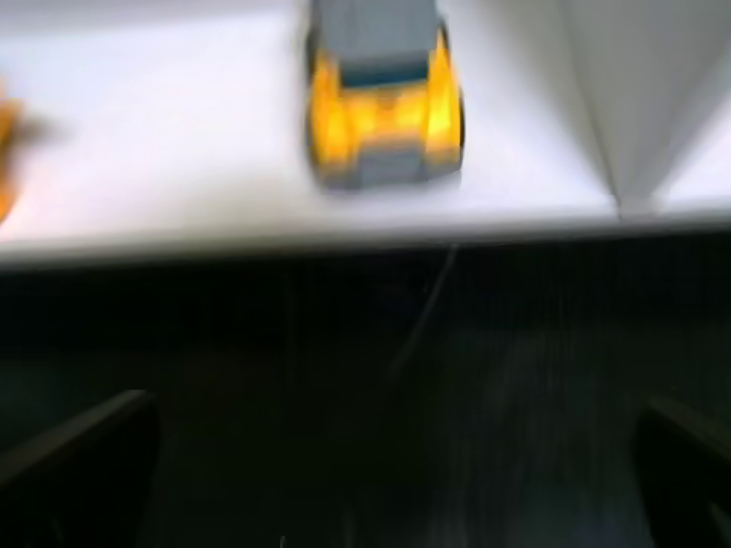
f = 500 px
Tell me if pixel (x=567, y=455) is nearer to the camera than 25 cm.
no
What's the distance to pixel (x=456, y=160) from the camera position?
roughly 17.8 cm
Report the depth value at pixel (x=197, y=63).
roughly 25.4 cm
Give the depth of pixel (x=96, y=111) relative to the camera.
roughly 24.5 cm
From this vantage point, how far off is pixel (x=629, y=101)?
roughly 19.1 cm
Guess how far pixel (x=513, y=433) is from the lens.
roughly 57.4 cm
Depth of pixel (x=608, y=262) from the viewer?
roughly 65.4 cm
